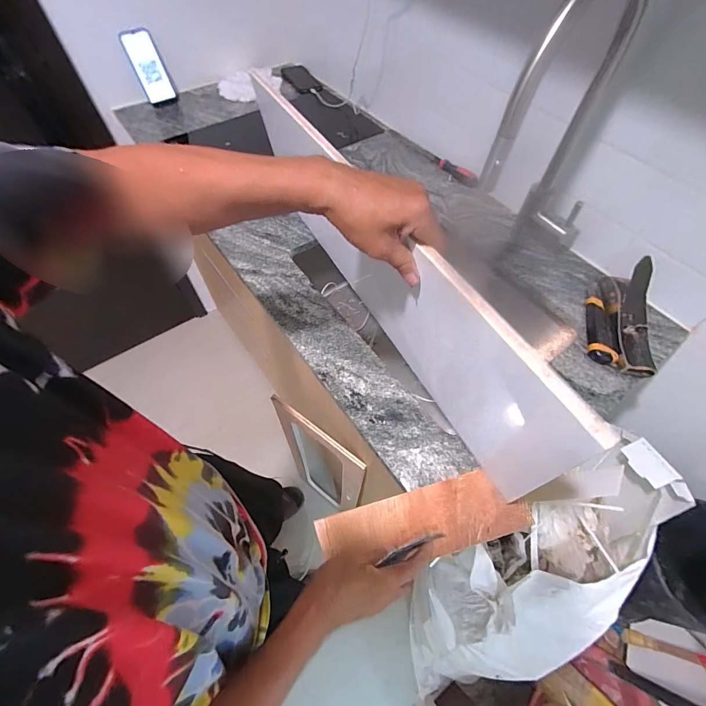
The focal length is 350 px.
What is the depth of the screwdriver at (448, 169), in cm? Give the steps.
Opposite edges: (423, 154), (478, 181)
Actual size parallel to the image plane ≈ 15.2 cm
Size in the image = √((478 - 423)² + (181 - 154)²) = 61 px
Distance from the camera = focal length × actual size / size in the image = 350 × 15.2 / 61 = 87.2 cm
